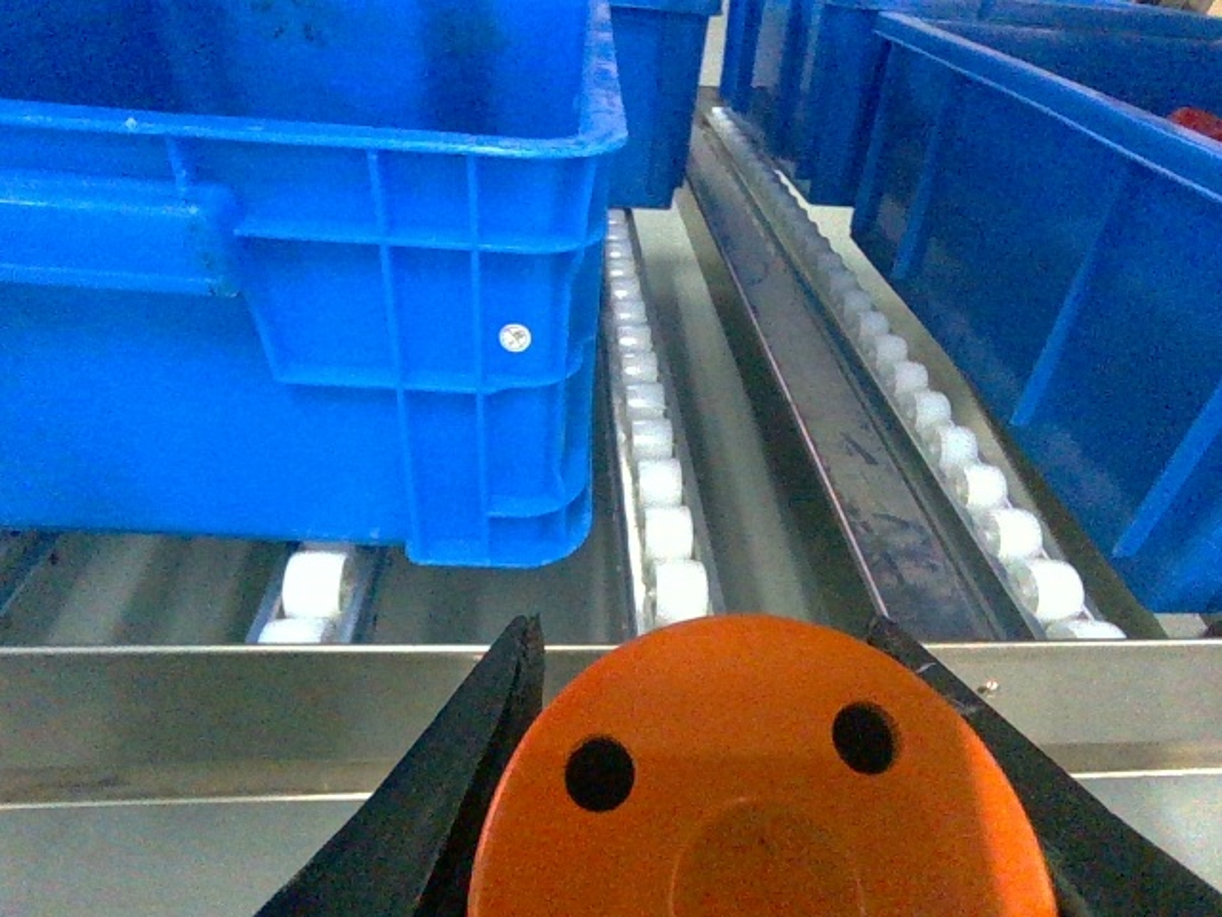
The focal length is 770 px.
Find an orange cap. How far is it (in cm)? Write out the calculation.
Position in the image: (753, 765)
Opposite edges: (510, 766), (995, 766)
Size in the image = 995 - 510 = 485 px
Real size ~ 4.3 cm
Depth = focal length * real size / size in the image = 770 * 4.3 / 485 = 6.8 cm
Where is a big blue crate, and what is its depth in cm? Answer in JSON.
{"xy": [287, 214], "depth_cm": 21.2}
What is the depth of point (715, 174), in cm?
69.7
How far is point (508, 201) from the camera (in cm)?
21.3
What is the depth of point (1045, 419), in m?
0.408
